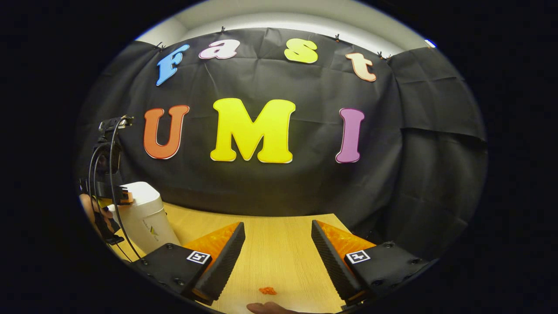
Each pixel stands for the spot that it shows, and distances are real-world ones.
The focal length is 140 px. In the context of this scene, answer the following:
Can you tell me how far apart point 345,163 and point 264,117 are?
479mm

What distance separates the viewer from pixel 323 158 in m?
0.653

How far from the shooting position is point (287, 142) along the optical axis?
620 mm

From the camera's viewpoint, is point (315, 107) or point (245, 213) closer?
point (315, 107)

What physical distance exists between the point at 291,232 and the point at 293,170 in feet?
1.116

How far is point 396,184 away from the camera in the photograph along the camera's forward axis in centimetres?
69.5

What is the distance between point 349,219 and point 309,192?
407mm

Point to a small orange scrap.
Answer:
(267, 290)

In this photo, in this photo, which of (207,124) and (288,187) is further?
(288,187)

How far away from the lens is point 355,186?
0.723 m

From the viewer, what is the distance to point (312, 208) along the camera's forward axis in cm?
75.5

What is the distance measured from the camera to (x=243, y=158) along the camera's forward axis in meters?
0.615

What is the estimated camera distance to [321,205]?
755 mm

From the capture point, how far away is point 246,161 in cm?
61.9

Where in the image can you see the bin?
(148,218)

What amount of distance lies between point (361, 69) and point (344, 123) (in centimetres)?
51.9

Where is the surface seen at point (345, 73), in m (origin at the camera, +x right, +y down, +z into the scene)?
(0.393, -0.589, 0.615)

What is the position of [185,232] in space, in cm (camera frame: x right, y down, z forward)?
(-42.6, 36.5, 44.5)
